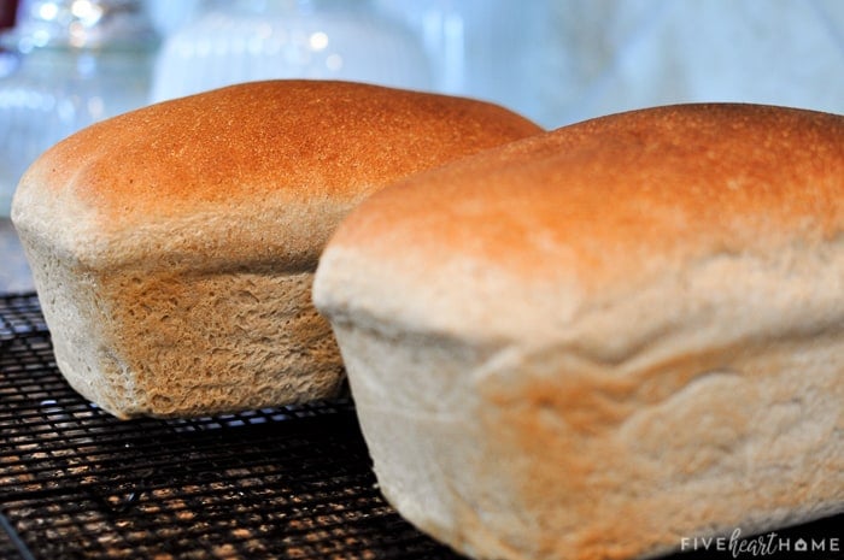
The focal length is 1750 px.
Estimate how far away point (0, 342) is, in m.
0.787
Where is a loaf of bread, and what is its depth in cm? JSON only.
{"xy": [218, 236], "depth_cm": 64.5}
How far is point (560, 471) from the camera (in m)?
0.537
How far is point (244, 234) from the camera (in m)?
0.648
